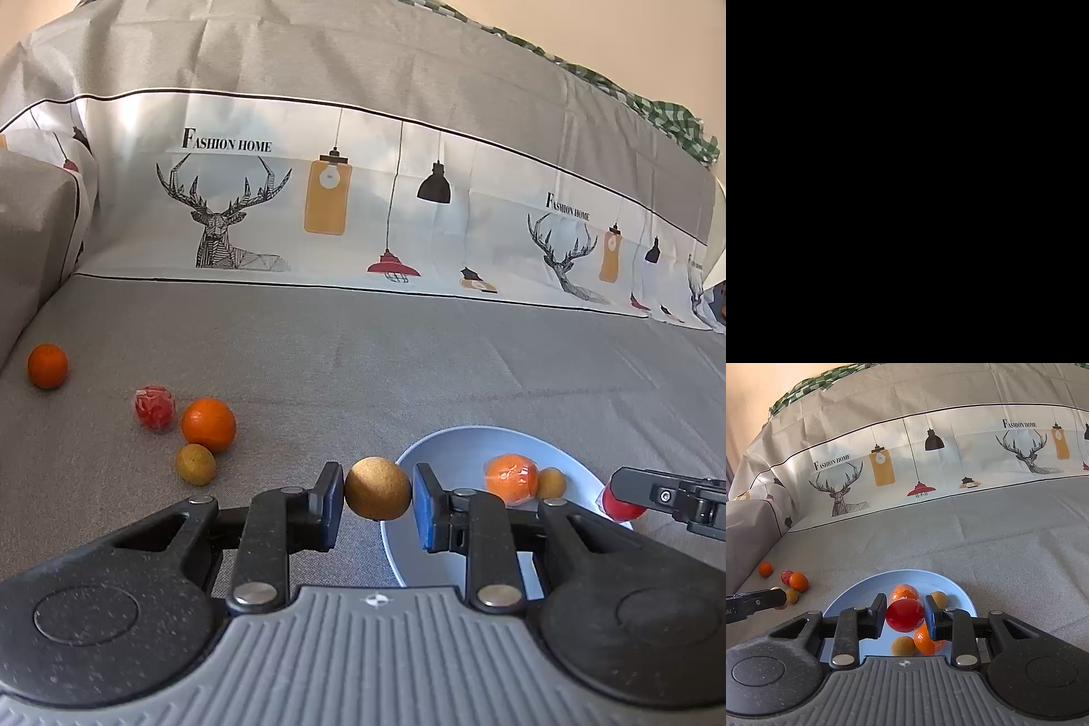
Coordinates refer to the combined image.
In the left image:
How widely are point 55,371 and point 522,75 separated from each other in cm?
79.2

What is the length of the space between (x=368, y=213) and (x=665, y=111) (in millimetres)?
937

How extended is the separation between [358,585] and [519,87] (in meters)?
0.76

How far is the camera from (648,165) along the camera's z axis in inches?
28.12

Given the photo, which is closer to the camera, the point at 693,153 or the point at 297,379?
the point at 297,379

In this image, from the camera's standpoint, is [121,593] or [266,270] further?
[266,270]

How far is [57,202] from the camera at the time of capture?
293 millimetres

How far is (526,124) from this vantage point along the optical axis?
60.3 centimetres

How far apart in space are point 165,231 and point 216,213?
75 mm

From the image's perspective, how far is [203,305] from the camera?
0.42m

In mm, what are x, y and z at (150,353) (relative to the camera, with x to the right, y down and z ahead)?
(-192, -10, 340)

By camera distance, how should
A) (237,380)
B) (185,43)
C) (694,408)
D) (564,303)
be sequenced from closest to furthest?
(237,380) < (185,43) < (694,408) < (564,303)

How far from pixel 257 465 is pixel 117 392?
133 millimetres

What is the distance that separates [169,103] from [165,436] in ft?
1.48

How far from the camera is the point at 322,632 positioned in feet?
0.17

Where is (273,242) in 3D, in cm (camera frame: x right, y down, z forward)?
(-12.4, -16.6, 55.3)

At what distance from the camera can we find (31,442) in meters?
0.22

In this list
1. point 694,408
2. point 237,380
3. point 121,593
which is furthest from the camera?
point 694,408

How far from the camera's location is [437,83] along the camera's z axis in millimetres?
539

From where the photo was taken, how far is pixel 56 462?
0.22 m

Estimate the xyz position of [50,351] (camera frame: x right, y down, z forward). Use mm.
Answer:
(-255, -11, 270)

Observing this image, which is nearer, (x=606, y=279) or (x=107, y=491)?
(x=107, y=491)

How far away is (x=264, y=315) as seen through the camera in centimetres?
43.4
